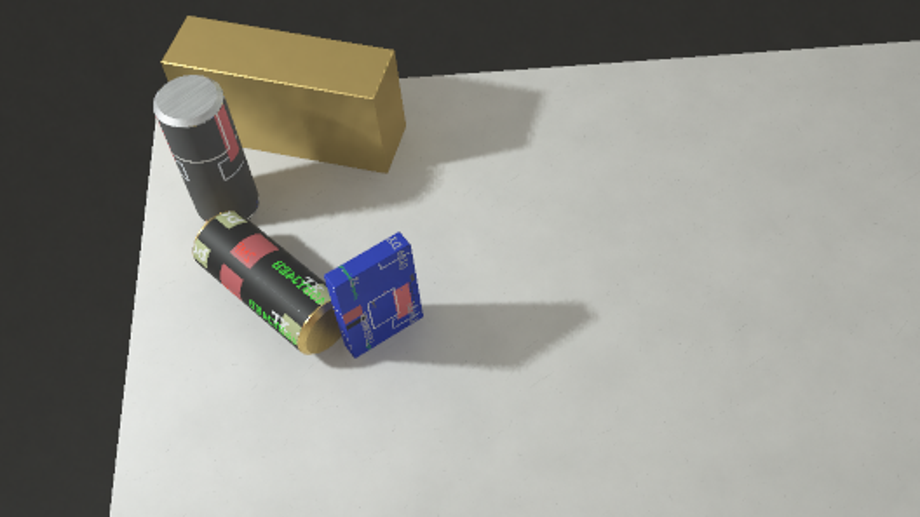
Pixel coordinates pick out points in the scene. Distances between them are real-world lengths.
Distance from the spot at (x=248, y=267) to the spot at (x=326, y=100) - 15.5 cm
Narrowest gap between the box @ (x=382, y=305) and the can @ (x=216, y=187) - 15.2 cm
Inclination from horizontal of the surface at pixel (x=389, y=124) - 90 deg
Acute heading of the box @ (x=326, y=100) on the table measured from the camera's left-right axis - 15 deg
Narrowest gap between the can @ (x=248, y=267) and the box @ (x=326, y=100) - 9.1 cm
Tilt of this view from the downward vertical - 35 deg
